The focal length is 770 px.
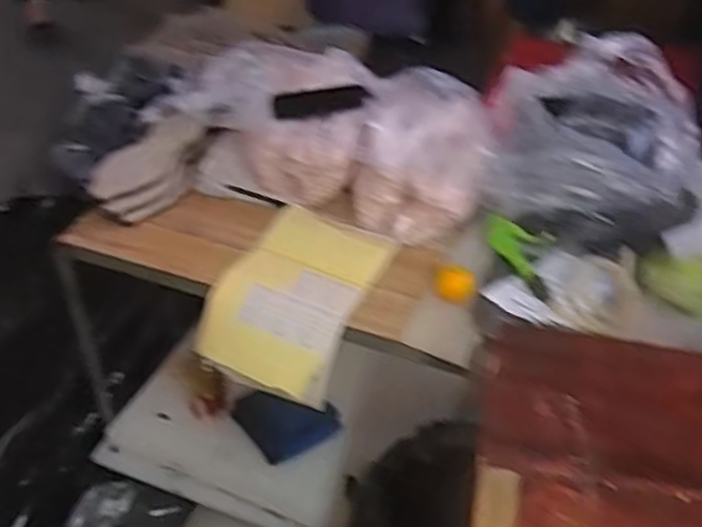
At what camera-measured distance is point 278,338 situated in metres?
1.082

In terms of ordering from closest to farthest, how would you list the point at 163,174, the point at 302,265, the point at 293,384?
the point at 293,384 < the point at 302,265 < the point at 163,174

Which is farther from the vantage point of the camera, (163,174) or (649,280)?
(163,174)

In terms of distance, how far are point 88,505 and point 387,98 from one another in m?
0.998

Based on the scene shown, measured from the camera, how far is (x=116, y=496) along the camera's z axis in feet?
5.242

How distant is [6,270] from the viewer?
5.559 ft

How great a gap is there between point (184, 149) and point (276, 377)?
0.519 meters

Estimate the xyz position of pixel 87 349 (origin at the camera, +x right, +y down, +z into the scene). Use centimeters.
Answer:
(-50.8, 16.7, 145.5)

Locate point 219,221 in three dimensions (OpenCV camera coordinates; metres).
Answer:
(-0.229, -0.072, 1.322)

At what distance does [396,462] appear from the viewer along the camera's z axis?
112.4cm

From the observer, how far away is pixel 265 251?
1218 millimetres

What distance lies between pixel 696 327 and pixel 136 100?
2066 millimetres

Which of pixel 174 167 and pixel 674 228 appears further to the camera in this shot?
pixel 174 167

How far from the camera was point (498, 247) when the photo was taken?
119.8 cm

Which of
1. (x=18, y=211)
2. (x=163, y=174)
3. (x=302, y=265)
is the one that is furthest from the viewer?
(x=18, y=211)

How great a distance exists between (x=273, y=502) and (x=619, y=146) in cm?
85.2

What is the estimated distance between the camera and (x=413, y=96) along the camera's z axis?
1.379 m

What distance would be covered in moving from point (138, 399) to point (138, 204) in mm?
423

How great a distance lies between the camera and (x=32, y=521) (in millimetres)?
1359

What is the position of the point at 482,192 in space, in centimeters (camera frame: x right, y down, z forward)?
(20.5, -11.1, 121.0)

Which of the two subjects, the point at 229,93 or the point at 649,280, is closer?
the point at 649,280

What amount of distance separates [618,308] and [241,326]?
53.9 cm

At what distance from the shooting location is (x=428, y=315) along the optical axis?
3.692 ft
